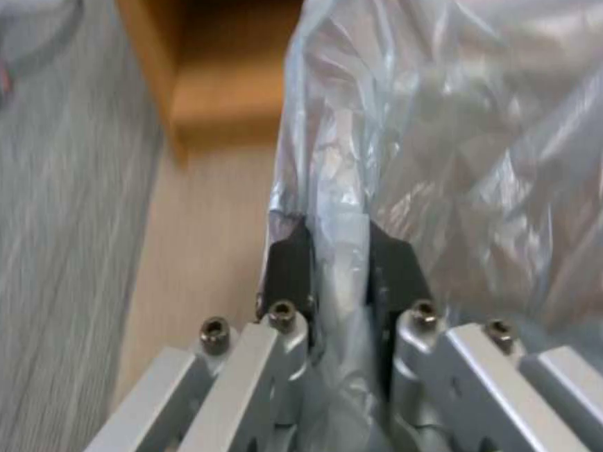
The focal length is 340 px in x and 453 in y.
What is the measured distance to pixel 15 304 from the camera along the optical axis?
0.405 meters

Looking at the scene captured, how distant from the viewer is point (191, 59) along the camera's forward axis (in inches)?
19.81

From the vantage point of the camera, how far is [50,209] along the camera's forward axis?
47.5 centimetres

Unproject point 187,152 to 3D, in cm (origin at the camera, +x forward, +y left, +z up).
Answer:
(47.6, 16.3, 7.8)

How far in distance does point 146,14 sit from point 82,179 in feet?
0.750

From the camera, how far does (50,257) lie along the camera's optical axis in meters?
0.434

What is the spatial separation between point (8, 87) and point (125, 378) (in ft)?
1.722

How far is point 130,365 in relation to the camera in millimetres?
358

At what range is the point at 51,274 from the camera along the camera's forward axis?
42.1 cm

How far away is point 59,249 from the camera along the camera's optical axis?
43.9 centimetres

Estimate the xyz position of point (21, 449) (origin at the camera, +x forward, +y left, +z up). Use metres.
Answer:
(0.326, 0.277, -0.166)

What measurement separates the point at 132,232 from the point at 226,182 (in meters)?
0.134

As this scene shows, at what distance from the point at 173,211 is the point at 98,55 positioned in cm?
38.1

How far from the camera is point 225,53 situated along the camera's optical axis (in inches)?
20.01

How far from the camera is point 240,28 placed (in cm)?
53.7

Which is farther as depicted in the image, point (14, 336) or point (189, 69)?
point (189, 69)

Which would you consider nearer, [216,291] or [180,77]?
[216,291]

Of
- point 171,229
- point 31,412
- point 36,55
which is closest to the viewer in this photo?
point 31,412

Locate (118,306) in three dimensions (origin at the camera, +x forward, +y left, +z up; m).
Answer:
(0.393, 0.216, -0.071)

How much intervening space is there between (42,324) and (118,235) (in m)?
0.112

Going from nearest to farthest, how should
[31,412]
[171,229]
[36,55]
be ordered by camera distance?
1. [31,412]
2. [171,229]
3. [36,55]

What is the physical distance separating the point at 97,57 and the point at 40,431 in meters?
0.527

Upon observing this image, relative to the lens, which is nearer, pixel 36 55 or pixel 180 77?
pixel 180 77
